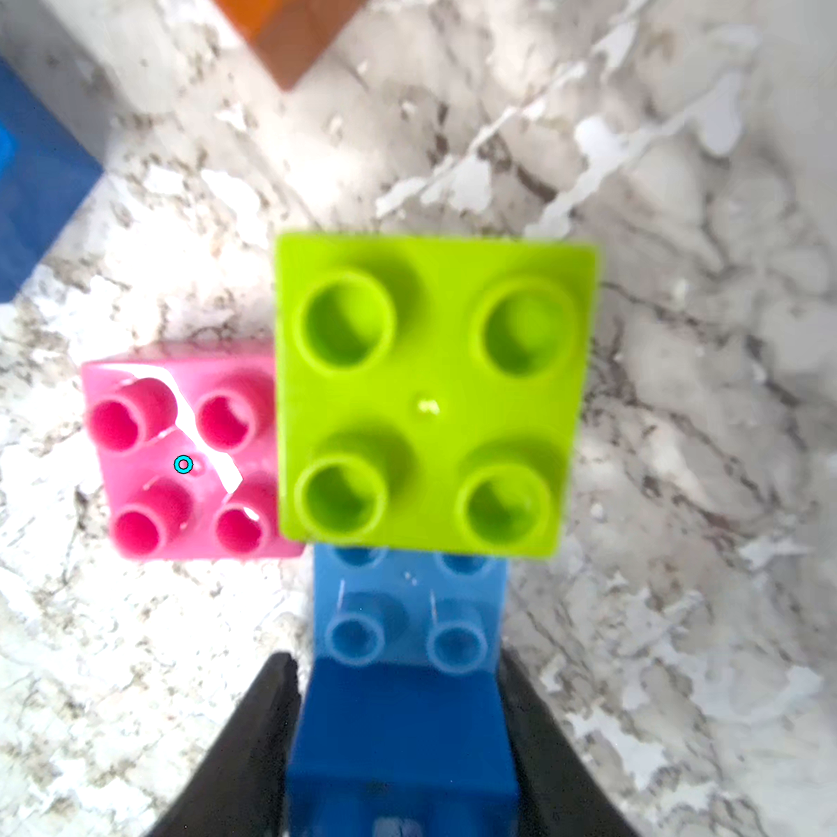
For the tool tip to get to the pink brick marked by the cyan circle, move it 30 millimeters to the left, 49 millimeters up and 1 millimeter back.
